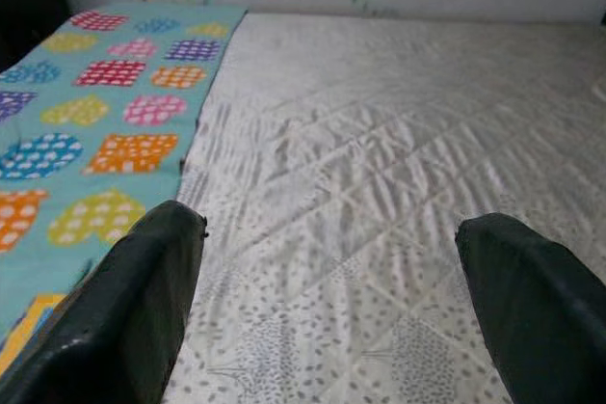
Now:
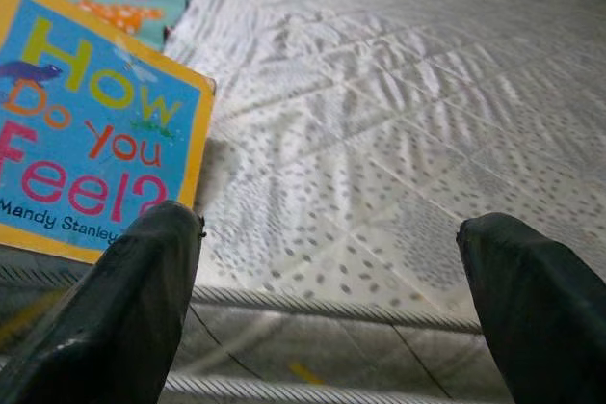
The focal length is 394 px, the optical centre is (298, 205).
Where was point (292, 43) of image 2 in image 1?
[292, 153]
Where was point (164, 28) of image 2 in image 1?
[179, 157]
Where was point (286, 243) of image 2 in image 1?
[298, 385]
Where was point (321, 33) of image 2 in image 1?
[317, 136]
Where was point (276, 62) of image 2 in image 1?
[279, 178]
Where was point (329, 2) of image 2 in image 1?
[324, 97]
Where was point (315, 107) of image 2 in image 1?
[316, 228]
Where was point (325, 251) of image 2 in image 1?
[331, 390]
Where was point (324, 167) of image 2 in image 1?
[326, 296]
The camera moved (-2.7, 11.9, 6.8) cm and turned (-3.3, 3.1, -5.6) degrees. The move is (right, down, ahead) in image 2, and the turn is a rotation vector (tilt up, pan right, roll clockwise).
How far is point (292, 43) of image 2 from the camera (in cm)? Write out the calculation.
Match in image 1: (292, 153)
Lens distortion: small
Corrected for the turn = (292, 153) rotated by (3.3, -3.1, 5.6) degrees = (277, 128)
Parallax in y = 128 - 43 = 85 px
Pixels from centre = 128 - 205 = -77 px
Depth = (focal length * move down - pixels from centre * move ahead) / parallax = (394 * 11.9 - (-77) * 6.8) / 85 = (4688.6 - (-523.6)) / 85 = 5212.2 / 85 = 61.3 cm
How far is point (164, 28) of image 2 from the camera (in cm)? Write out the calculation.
Match in image 1: (179, 157)
Lens distortion: small
Corrected for the turn = (179, 157) rotated by (3.3, -3.1, 5.6) degrees = (161, 120)
Parallax in y = 120 - 28 = 92 px
Pixels from centre = 120 - 205 = -85 px
Depth = (focal length * move down - pixels from centre * move ahead) / parallax = (394 * 11.9 - (-85) * 6.8) / 92 = (4688.6 - (-578)) / 92 = 5266.6 / 92 = 57.2 cm
